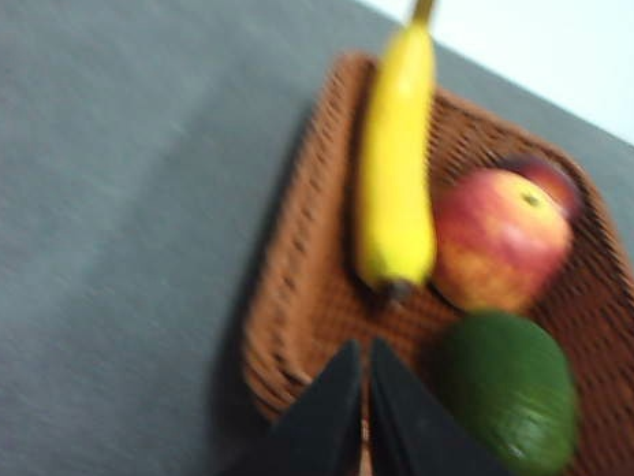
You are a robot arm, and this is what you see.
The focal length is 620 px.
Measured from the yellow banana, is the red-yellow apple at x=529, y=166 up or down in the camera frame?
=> up
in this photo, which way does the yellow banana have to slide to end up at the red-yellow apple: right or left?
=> right
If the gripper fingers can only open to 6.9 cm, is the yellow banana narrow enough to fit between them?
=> yes
